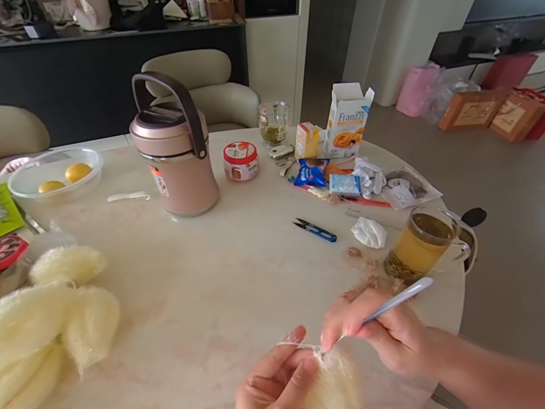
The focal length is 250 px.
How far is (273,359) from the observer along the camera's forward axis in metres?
0.254

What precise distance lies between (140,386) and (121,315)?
0.119 m

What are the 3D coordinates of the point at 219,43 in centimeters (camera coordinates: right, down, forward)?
(-30.6, -92.7, 144.7)

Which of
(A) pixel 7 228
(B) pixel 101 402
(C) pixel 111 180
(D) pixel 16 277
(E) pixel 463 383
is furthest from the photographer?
(C) pixel 111 180

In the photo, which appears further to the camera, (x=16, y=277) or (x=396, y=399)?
(x=16, y=277)

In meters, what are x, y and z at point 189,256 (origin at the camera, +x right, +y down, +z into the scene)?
(-0.168, 0.106, 0.506)

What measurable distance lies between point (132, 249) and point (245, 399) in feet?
1.295

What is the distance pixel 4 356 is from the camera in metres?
0.305

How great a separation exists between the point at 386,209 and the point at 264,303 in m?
0.358

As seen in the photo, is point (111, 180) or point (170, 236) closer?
point (170, 236)

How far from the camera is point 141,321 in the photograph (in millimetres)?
417

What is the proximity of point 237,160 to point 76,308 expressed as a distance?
42.1 cm

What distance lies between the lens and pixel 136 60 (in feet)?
4.467

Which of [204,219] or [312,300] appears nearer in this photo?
[312,300]

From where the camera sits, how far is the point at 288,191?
0.639 metres

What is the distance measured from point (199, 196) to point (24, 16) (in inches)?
69.25

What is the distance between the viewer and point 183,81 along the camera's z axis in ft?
4.441

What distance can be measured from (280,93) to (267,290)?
1.868 m

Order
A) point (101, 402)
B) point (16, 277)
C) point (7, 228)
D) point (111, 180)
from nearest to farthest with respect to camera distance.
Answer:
1. point (101, 402)
2. point (16, 277)
3. point (7, 228)
4. point (111, 180)

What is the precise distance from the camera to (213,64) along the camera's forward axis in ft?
4.362

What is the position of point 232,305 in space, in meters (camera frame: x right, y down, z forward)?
(-0.069, 0.175, 0.434)

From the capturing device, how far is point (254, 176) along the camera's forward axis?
668 mm

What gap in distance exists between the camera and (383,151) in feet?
2.530
